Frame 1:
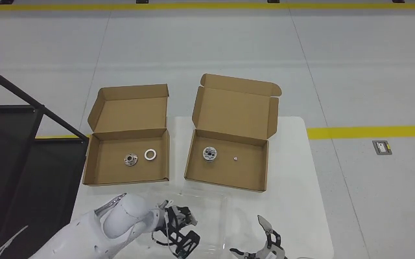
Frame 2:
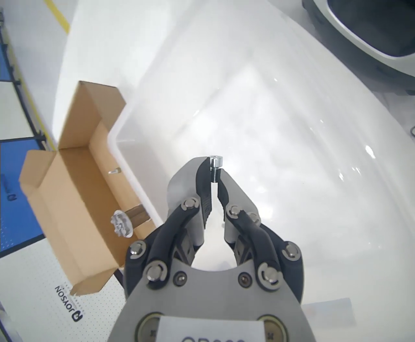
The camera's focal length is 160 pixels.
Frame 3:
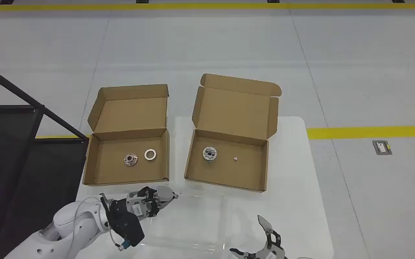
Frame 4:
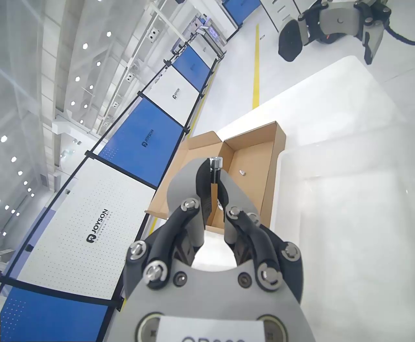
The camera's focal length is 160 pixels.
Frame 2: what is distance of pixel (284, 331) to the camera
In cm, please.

~4.7 centimeters

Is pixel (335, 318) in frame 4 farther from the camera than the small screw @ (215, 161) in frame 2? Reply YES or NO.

YES

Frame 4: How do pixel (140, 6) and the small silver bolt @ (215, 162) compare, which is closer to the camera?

The small silver bolt @ (215, 162)

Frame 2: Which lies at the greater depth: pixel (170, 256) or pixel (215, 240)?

Pixel (215, 240)

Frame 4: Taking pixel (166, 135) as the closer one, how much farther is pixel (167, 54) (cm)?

~162.5 centimeters

